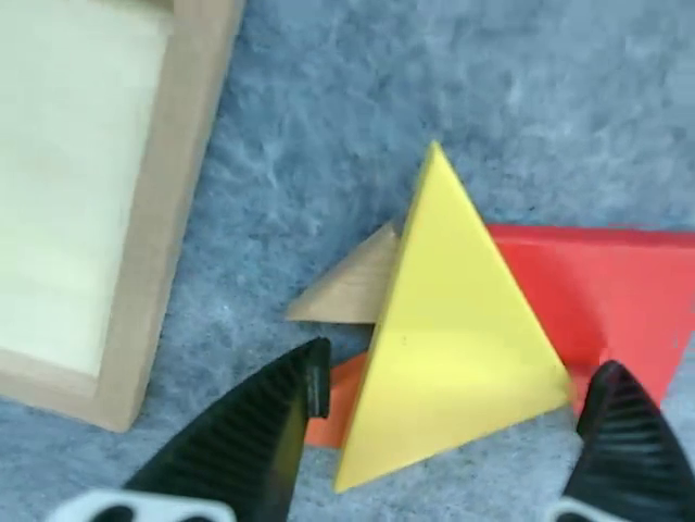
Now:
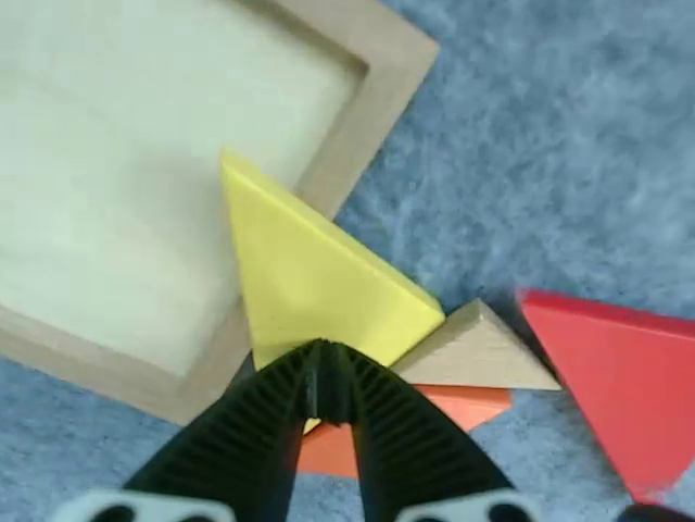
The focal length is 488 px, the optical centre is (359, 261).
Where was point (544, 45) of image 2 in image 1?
out of view
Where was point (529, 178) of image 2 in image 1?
[395, 94]
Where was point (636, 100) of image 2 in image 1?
out of view
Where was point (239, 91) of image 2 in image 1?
[68, 54]
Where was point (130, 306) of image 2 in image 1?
[28, 304]
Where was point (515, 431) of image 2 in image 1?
hidden
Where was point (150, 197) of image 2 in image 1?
[14, 184]
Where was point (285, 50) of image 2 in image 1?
[100, 0]
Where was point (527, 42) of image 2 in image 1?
out of view
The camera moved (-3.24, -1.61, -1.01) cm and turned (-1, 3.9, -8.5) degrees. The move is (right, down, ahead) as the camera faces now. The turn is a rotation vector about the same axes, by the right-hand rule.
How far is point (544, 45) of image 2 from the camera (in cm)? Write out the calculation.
Match in image 1: out of view, so can't triangulate
Depth ≈ 9.9 cm
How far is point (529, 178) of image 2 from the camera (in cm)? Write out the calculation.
Match in image 1: (395, 94)
Lens distortion: small
Corrected for the turn = (395, 94) rotated by (1, -3.9, 8.5) degrees = (387, 90)
Parallax in x = 387 − 529 = -142 px
Pixels from centre = 387 − 359 = 28 px
Depth = (focal length × move right − pixels from centre × move ahead) / parallax = (488 × (-3.24) − 28 × (-1.01)) / (-142) = (-1581.12 − (-28.28)) / (-142) = -1552.84 / (-142) = 10.9 cm
